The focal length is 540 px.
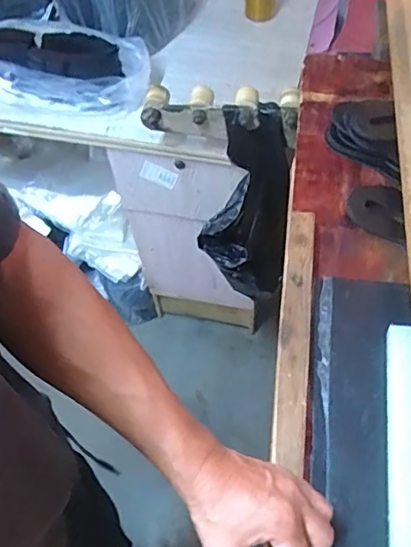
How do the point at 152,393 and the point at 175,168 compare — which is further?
the point at 175,168

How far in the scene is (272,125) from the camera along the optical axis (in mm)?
907

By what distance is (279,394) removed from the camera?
57.0cm

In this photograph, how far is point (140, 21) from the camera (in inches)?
44.02

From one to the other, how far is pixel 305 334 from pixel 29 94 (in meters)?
0.757

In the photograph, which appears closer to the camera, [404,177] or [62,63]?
[404,177]

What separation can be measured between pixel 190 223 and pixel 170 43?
38.4 centimetres

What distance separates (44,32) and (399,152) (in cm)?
76.0

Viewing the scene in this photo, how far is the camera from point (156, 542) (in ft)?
4.131

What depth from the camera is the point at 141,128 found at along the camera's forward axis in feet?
3.348

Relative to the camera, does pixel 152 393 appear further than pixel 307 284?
No

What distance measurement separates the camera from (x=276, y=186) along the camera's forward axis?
96.4 centimetres

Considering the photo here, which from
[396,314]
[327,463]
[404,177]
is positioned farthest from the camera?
[404,177]

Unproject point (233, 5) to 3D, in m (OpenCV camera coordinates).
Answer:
(0.065, -0.611, 1.248)

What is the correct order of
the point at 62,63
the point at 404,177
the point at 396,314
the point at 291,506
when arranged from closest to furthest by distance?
the point at 291,506
the point at 396,314
the point at 404,177
the point at 62,63

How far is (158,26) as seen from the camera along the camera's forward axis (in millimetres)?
1161

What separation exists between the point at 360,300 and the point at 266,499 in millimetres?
285

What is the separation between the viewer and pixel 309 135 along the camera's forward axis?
32.04 inches

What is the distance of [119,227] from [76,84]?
0.466 metres

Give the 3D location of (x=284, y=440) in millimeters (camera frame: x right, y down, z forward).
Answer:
(80, 168, 538)

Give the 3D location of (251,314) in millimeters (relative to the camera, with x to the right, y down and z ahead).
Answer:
(135, 119, 1574)

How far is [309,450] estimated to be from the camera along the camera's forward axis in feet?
1.785

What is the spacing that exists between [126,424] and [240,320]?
115.8cm
